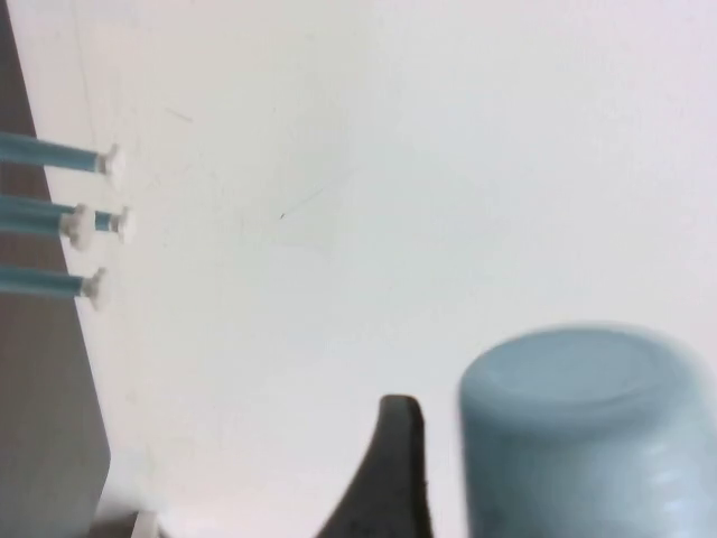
- What's the camera depth reading for the point at 325,144 in centimetres? Reply in plain English.
- The estimated depth of the point at 325,144 from the camera is 33.3 cm.
- What's the 3D distance the point at 325,144 to the point at 450,165 in centimetres? Reply in plain English.
- The straight-line distance between the point at 325,144 and the point at 450,165 is 6.2 cm.
- What's the distance to the point at 462,174 from the camera position in centimetres? Reply in plain English.
- By my estimate, the point at 462,174 is 33.5 cm from the camera.
- How far back from the lens is the point at 278,234 in centimetres? Reply in plain English.
- The point at 278,234 has a depth from the camera of 35.2 cm.
- The point at 307,163 closer than 20 cm to the lens?
- No.
- What depth does the camera see the point at 450,165 at in centimetres? Reply in plain English.
- The z-distance from the camera to the point at 450,165 is 33.4 cm.
